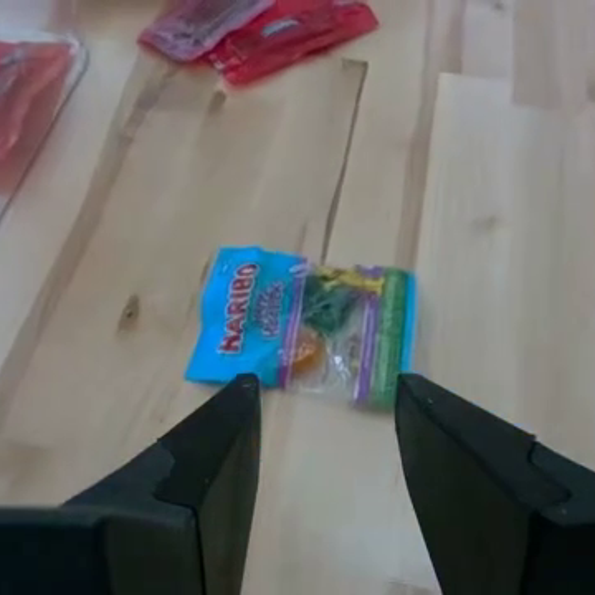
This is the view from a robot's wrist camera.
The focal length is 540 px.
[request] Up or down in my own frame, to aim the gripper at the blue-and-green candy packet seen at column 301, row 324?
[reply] down
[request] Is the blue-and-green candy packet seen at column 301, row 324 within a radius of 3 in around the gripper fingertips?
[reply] no
